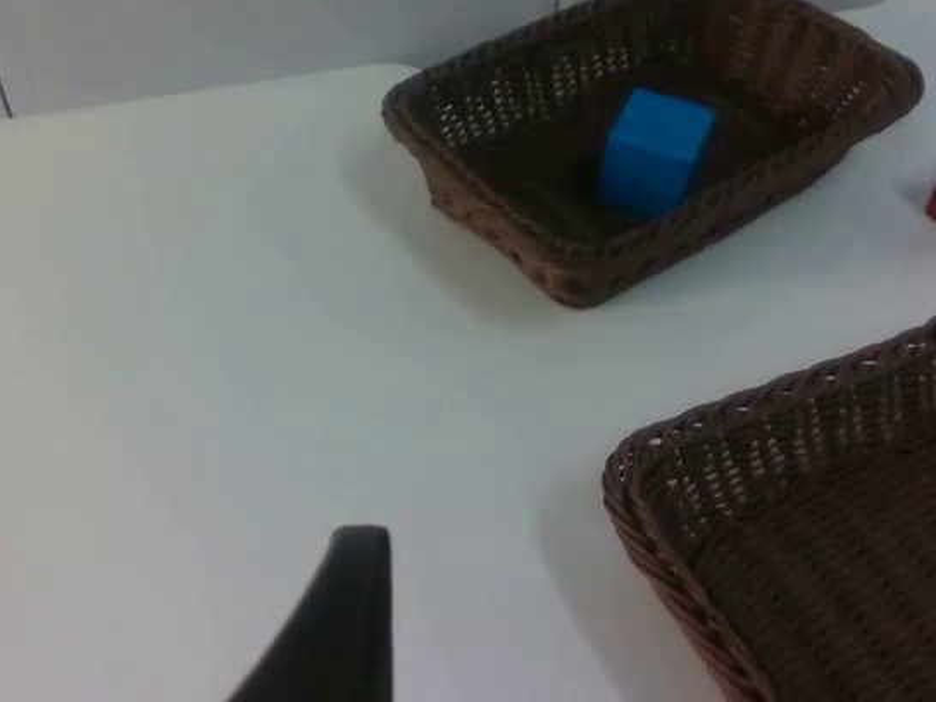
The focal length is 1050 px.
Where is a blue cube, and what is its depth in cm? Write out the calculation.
Pixel: (655, 152)
Opposite edges: (630, 215), (673, 97)
Span in the image = sqrt((673 - 630)^2 + (215 - 97)^2) = 126 px
Actual span ≈ 7.2 cm
Distance from the camera = focal length * actual span / span in the image = 1050 * 7.2 / 126 = 60.0 cm
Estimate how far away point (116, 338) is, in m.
0.594
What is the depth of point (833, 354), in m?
0.576
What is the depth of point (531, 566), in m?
0.491
